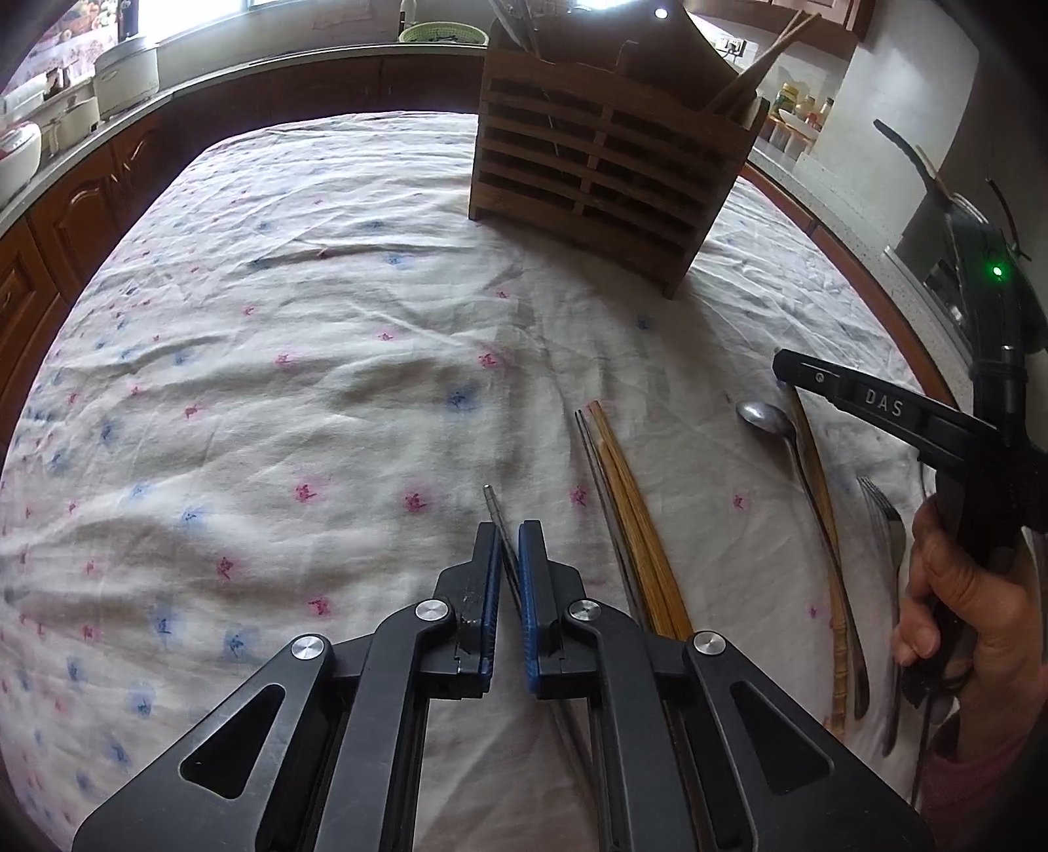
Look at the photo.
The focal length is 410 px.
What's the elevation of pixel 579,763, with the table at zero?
0.0 cm
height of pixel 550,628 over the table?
4.2 cm
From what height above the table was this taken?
12.6 cm
